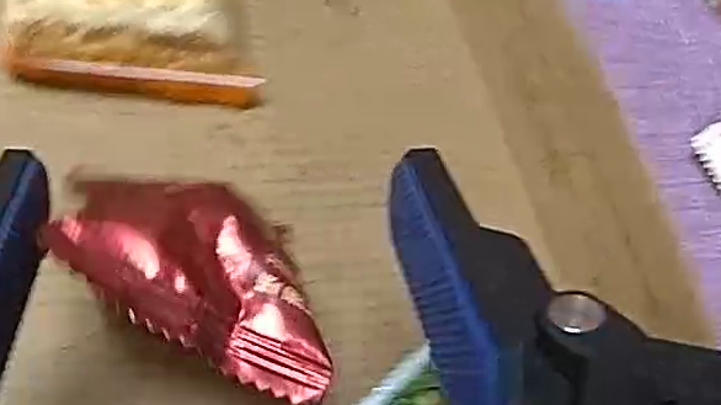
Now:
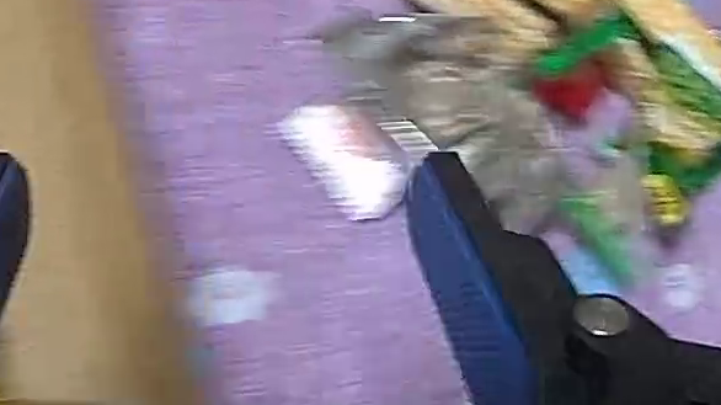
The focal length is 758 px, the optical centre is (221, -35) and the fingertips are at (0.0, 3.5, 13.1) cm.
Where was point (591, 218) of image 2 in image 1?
out of view
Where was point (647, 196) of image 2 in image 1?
out of view
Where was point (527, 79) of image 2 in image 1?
out of view
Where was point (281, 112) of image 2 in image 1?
[684, 128]
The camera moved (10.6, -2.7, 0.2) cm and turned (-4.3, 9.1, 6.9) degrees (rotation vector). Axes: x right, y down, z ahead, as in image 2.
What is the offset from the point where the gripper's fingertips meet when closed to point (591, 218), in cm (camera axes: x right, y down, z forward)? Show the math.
Match in image 1: out of view, so can't triangulate
Estimated depth ≈ 21.8 cm
Right of the camera ≈ 12.2 cm
Down from the camera ≈ 8.3 cm
Offset = (right, down, depth) - fingertips = (12.2, 8.3, 21.8) - (0.0, 3.5, 13.1) = (12.2, 4.8, 8.7) cm
Is that point where the fingertips would close? no
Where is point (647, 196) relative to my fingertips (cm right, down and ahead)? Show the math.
Match in image 1: out of view, so can't triangulate
Estimated depth ≈ 22.8 cm
Right of the camera ≈ 15.0 cm
Down from the camera ≈ 8.1 cm
Offset = (right, down, depth) - fingertips = (15.0, 8.1, 22.8) - (0.0, 3.5, 13.1) = (15.0, 4.6, 9.7) cm
Is that point where the fingertips would close? no
